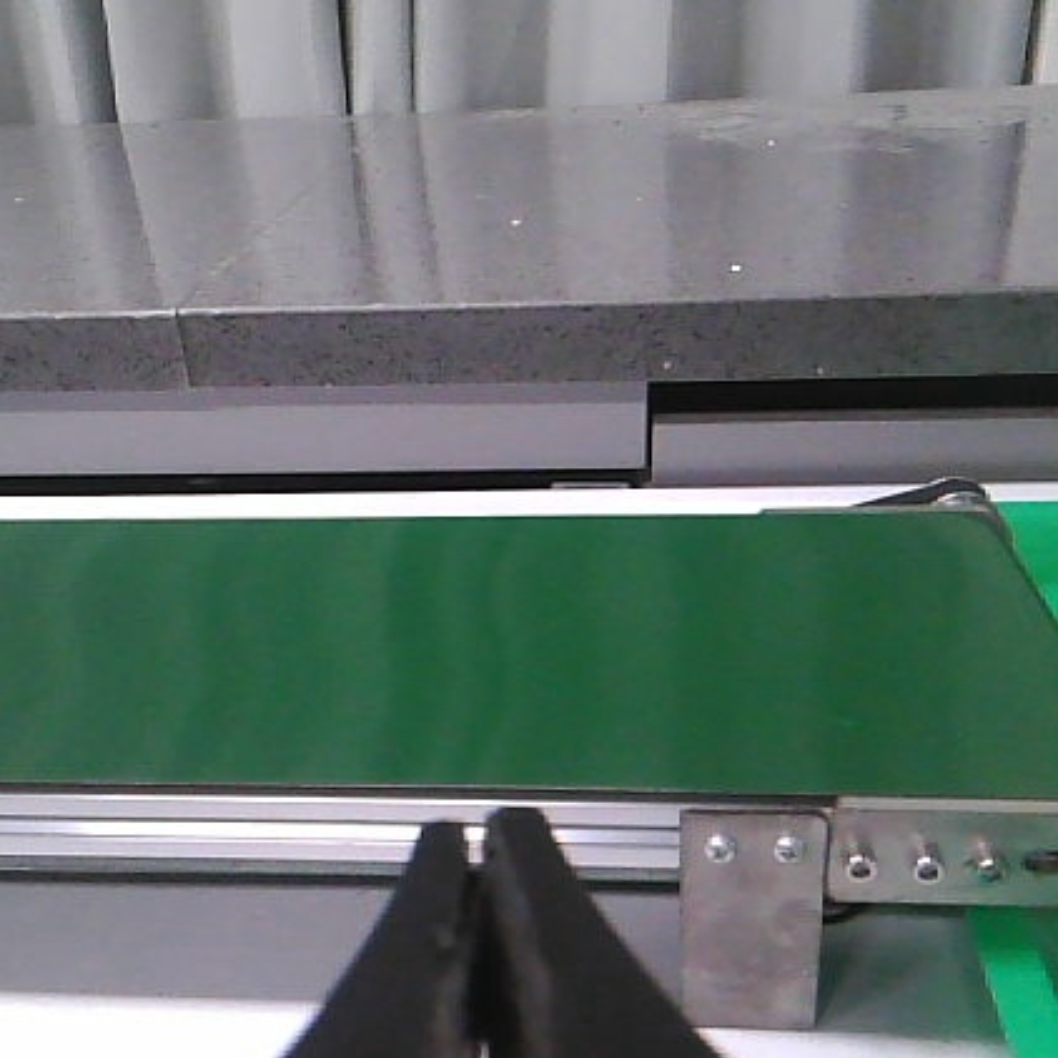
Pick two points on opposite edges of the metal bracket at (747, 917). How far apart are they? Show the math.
Physical span ≈ 3.2 cm
Endpoints: (683, 917), (821, 917)
Span in the image = 821 − 683 = 138 px
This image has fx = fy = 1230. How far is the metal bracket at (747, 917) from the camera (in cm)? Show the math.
Distance = focal length × physical span ÷ span in the image = 1230 × 3.2 ÷ 138 = 28.5 cm
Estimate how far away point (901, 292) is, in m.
0.54
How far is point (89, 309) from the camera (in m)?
0.59
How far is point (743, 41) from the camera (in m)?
1.14
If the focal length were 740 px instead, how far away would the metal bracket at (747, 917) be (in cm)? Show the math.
Distance = focal length × physical span ÷ span in the image = 740 × 3.2 ÷ 138 = 17.2 cm
